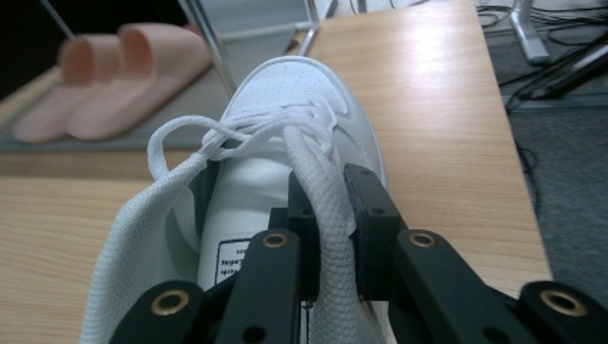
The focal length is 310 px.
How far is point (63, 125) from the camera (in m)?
0.388
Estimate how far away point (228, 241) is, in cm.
11.8
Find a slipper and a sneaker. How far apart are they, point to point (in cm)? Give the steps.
Slipper: pixel (165, 52), depth ≈ 39.4 cm
Sneaker: pixel (291, 126), depth ≈ 12.0 cm
Offset in the image plane ≈ 21.7 cm
Depth offset = 39.4 - 12.0 = 27.4 cm
Distance = √(offset in the image plane² + depth offset²) = √(21.7² + 27.4²) = 35.0 cm
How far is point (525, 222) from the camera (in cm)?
18.5
